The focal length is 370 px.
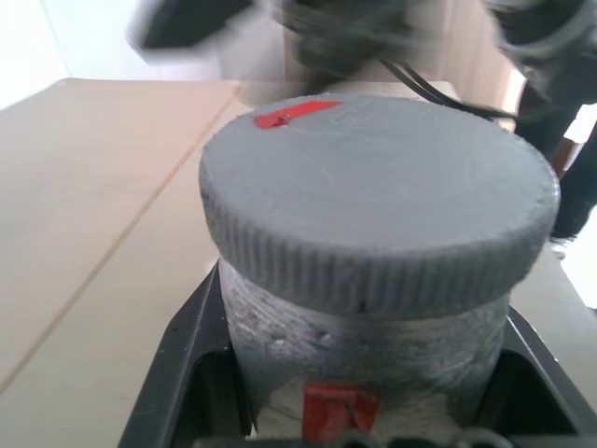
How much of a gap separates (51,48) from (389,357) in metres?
0.958

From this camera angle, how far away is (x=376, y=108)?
6.9 cm

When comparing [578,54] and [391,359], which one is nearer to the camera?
[391,359]

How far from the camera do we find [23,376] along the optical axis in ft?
0.775

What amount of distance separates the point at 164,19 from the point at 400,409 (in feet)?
0.430

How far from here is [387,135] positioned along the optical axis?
6.2cm

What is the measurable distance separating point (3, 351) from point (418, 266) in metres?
0.312

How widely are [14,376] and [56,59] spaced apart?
765 millimetres

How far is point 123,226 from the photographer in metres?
0.362

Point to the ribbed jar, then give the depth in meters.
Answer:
(364, 341), 0.053 meters

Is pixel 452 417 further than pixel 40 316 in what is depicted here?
No

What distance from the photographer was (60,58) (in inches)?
30.46

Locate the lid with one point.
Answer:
[373,200]

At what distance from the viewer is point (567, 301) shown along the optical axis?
0.265 metres

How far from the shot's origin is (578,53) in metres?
0.261

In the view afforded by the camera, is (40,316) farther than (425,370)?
Yes

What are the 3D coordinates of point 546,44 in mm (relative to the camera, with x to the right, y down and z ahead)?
(174, -127, 254)

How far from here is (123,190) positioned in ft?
1.358

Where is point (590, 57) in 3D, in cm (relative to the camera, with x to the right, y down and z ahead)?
(21.3, -12.3, 26.5)
